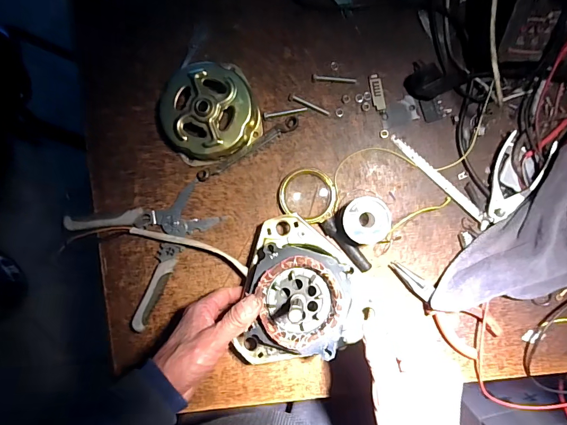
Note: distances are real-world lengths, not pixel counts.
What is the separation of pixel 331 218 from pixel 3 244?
1.46m

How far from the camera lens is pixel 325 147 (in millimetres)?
463

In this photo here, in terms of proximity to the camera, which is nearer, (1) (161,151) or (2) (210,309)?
(2) (210,309)

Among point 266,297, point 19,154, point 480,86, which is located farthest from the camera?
point 19,154

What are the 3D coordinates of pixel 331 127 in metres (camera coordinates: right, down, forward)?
(0.061, -0.107, 0.461)

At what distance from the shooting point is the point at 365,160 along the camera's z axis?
460 mm

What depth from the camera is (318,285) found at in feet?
1.27

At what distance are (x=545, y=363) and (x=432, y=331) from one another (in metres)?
0.14

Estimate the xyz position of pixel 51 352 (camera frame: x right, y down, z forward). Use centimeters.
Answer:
(-94.9, 57.3, 152.1)

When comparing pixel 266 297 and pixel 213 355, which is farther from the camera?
pixel 266 297

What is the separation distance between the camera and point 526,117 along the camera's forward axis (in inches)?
17.13

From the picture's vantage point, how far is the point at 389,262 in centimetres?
45.7

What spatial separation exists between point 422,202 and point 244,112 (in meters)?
0.24

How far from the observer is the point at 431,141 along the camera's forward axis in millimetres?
454

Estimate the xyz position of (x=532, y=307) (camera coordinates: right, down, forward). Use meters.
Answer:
(0.300, 0.114, 0.443)

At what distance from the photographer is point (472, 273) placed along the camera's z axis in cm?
43.0

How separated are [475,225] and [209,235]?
1.079 feet

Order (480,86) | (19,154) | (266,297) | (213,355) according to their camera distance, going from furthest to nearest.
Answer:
(19,154) → (480,86) → (266,297) → (213,355)

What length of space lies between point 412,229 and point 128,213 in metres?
0.36

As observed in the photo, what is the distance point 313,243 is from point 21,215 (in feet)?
4.70

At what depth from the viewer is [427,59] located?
1.462 ft

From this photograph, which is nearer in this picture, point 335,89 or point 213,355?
point 213,355

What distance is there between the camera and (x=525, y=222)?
0.42 metres
